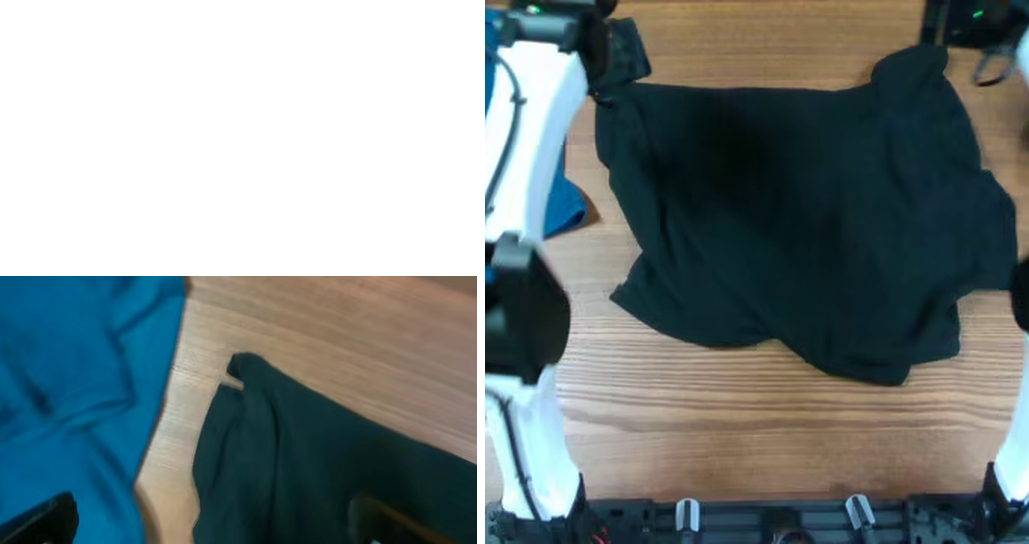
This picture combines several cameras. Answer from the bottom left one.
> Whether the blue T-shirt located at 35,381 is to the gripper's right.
No.
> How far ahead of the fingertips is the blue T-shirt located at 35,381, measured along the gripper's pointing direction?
Approx. 6.6 inches.
